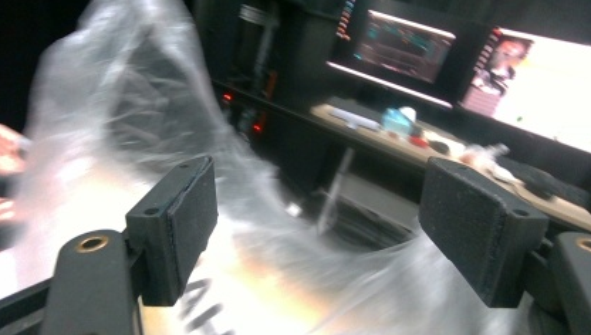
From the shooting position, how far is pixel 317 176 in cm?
177.2

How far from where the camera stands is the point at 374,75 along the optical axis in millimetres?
1455

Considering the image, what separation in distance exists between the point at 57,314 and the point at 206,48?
1585 mm

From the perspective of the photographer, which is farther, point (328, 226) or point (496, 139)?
point (328, 226)

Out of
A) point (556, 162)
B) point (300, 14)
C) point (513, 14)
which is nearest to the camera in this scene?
point (556, 162)

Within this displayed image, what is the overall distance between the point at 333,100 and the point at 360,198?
0.570 m

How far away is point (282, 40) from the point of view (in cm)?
196.6

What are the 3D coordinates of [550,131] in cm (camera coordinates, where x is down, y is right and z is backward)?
(-13.9, 97.7, -118.0)

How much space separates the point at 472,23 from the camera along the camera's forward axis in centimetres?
125.9

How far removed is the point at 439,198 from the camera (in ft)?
0.309

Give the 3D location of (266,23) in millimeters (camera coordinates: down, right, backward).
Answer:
(-899, -182, -1917)

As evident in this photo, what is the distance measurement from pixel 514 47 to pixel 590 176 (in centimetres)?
60.2

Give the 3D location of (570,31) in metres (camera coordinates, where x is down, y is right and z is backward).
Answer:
(-0.623, 1.262, -1.419)

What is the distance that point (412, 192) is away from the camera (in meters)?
1.567

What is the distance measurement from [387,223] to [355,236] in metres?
0.259

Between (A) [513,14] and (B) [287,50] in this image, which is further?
(B) [287,50]

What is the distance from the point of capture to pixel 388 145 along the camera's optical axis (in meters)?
1.066

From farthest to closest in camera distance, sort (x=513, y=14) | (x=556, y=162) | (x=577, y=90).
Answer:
(x=513, y=14)
(x=556, y=162)
(x=577, y=90)

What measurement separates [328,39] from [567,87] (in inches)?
45.61

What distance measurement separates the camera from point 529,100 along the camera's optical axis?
3.948ft

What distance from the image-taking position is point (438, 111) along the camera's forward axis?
4.623 ft

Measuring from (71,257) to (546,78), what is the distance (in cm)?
152.6

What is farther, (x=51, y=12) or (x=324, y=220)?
(x=324, y=220)
